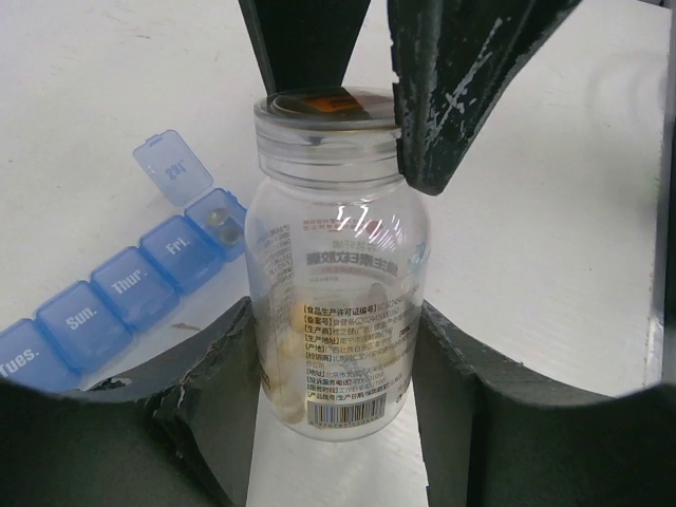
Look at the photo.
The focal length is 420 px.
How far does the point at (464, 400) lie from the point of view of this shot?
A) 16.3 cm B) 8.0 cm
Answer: B) 8.0 cm
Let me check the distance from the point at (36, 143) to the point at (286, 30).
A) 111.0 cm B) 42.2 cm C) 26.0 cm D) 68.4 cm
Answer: C) 26.0 cm
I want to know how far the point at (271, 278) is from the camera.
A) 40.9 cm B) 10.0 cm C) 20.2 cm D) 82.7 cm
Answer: B) 10.0 cm
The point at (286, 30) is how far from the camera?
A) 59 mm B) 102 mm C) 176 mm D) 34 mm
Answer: B) 102 mm
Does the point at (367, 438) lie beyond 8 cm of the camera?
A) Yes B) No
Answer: A) Yes
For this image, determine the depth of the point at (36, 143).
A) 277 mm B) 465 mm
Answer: A) 277 mm
